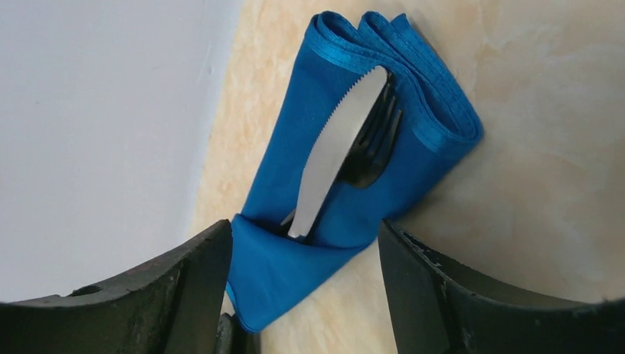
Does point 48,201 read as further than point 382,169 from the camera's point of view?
Yes

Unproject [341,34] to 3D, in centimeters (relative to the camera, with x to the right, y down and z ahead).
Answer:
(1.2, -6.0, 14.1)

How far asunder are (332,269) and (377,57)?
0.11m

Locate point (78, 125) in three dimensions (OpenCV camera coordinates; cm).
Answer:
(-25.0, -5.5, 35.3)

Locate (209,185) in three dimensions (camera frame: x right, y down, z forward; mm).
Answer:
(-126, 10, 408)

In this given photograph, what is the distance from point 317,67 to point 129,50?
0.26m

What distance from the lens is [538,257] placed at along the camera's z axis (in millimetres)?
102

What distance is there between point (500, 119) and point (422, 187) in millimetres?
36

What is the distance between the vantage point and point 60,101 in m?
0.33

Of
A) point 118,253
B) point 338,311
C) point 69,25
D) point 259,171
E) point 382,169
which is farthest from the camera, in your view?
point 118,253

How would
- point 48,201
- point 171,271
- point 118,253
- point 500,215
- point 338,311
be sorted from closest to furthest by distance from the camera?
point 171,271, point 500,215, point 338,311, point 48,201, point 118,253

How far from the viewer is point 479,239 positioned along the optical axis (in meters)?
0.12

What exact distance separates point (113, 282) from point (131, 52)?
30.8 centimetres

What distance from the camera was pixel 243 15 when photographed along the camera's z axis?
293 millimetres

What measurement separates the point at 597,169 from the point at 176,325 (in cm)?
12.0

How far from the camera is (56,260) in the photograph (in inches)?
19.69

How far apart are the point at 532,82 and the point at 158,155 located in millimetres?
420

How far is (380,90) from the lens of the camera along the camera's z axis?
12.9 cm

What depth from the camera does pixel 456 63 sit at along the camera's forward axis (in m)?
0.12

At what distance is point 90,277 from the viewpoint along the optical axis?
0.57 m

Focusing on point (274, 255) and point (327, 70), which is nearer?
point (327, 70)

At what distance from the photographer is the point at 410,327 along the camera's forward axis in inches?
4.02
